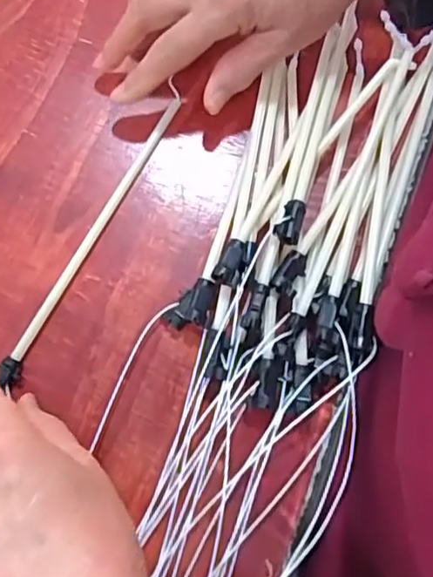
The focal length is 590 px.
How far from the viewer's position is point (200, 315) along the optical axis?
31.4 centimetres

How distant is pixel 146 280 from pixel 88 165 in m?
0.080

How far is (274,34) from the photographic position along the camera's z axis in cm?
30.6

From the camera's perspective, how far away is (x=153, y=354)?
0.331m

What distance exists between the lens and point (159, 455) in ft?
1.057

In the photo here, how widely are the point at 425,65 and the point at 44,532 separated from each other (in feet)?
1.076

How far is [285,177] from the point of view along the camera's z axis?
33.9 centimetres

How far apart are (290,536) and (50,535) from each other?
5.11 inches

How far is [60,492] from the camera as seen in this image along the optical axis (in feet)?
0.792

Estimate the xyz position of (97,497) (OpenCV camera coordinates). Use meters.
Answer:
(-0.048, 0.079, 0.254)

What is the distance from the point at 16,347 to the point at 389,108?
256mm

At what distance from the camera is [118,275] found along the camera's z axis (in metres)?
0.337

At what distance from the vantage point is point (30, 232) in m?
0.339

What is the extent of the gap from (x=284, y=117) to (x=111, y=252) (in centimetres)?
13.4

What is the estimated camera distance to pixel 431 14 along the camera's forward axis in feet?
1.087

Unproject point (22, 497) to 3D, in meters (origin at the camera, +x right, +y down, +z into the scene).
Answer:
(-0.072, 0.074, 0.234)

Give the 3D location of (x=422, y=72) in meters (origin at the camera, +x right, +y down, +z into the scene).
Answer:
(0.128, -0.135, 0.360)
